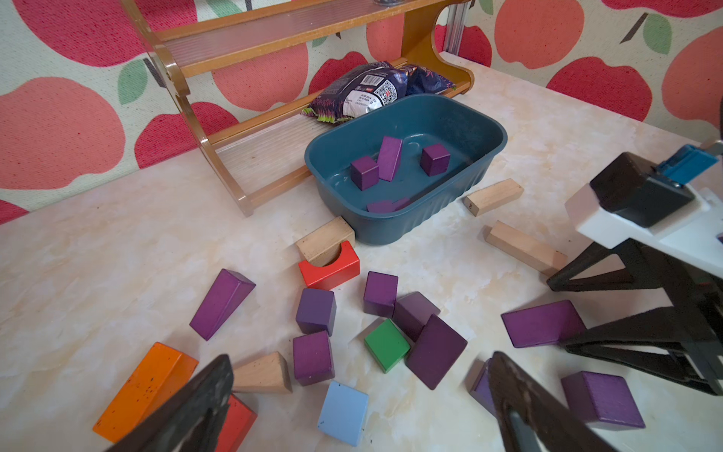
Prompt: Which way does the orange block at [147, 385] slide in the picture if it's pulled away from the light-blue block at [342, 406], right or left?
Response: Left.

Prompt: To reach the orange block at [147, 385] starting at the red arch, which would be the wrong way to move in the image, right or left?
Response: Right.

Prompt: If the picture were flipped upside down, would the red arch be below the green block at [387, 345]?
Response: Yes.

